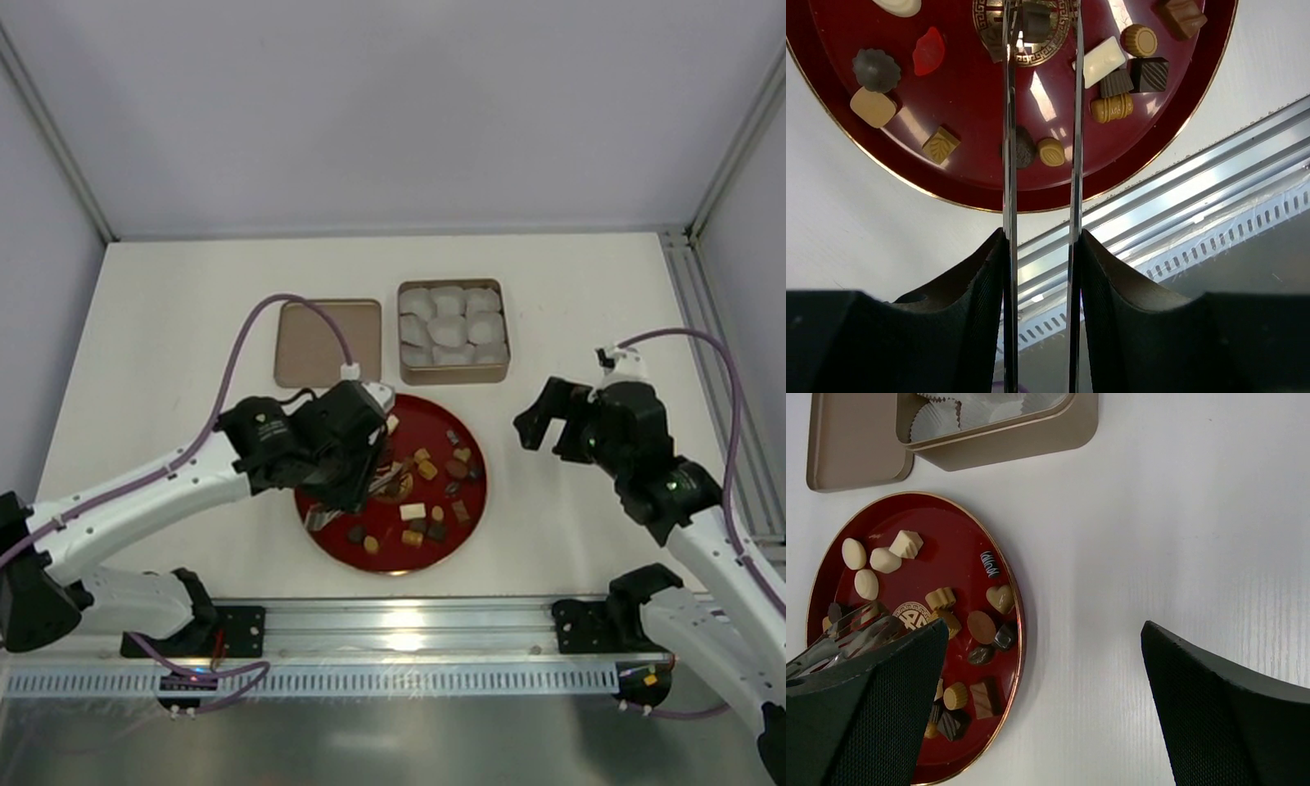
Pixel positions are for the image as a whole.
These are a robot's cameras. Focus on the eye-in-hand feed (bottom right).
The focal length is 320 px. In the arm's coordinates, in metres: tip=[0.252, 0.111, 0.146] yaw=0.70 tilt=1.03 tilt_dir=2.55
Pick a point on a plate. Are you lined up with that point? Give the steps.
Plate: pixel (950, 532)
Spot straight below the gripper: (1112, 625)
Error right in the image ≈ -0.168 m
Error up in the image ≈ 0.096 m
Image right, in the arm's axes = (cos(yaw), sin(yaw)) = (cos(0.70), sin(0.70)) = (0.765, 0.644)
Image up, in the arm's axes = (-sin(yaw), cos(yaw)) = (-0.644, 0.765)
Move = error right × image right + error up × image up = -0.168 × (0.765, 0.644) + 0.096 × (-0.644, 0.765) = (-0.190, -0.035) m
Goal = tip + move = (0.252, 0.111) + (-0.190, -0.035) = (0.062, 0.076) m
Length of the move = √((-0.190)² + (-0.035)²) = 0.193 m
Lined up (within 0.02 m)? 0.193 ≥ 0.02, so no
